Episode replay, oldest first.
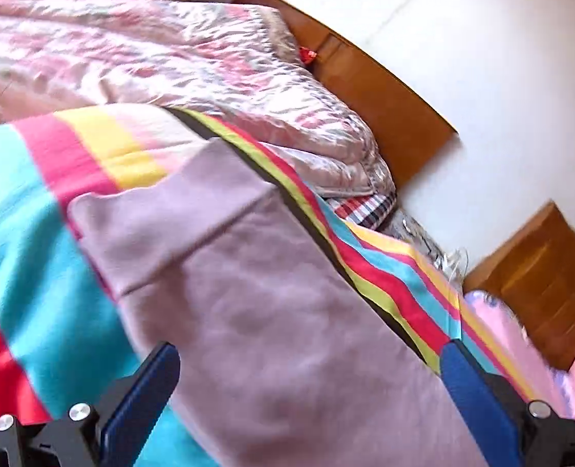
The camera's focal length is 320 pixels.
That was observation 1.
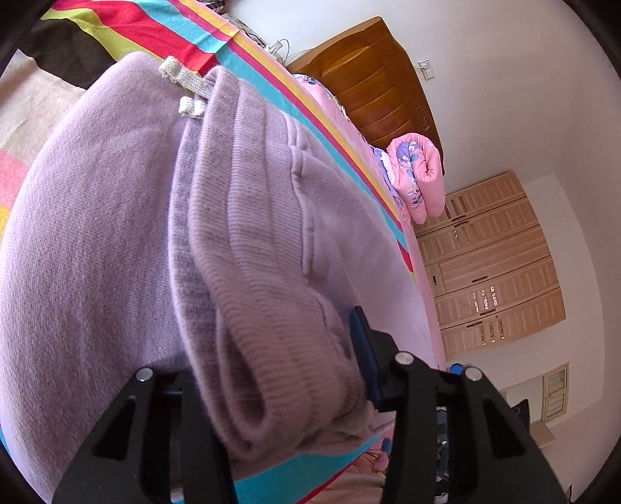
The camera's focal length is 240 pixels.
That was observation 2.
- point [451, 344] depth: 249.0 cm
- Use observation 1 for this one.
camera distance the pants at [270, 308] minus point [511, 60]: -89.2 cm
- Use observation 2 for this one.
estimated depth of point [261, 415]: 6.5 cm
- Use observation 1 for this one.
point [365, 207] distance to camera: 110.5 cm
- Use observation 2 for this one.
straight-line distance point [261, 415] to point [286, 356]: 2.4 cm
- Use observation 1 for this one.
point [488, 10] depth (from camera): 104.0 cm
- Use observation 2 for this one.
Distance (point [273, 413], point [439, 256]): 309.4 cm
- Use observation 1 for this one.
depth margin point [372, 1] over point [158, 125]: 99.7 cm
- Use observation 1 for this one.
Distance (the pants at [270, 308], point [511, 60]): 167.0 cm
